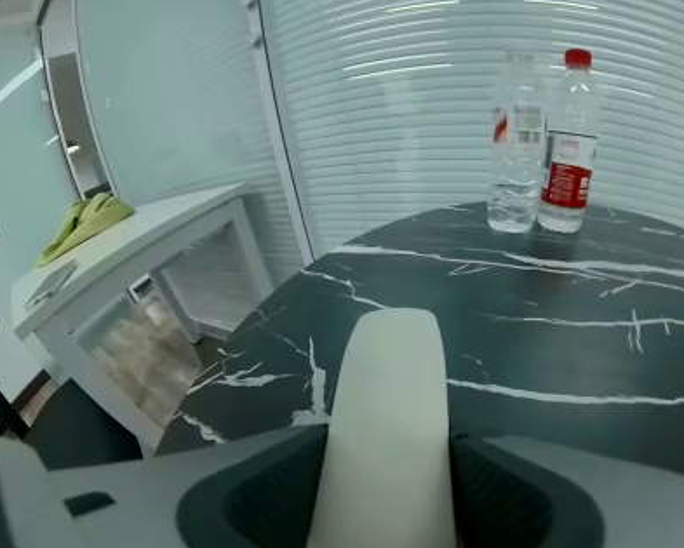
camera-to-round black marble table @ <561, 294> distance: 17.3 cm
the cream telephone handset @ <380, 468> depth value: 8.7 cm
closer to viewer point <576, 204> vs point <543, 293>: point <543, 293>
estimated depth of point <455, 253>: 26.5 cm
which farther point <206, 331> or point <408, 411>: point <206, 331>
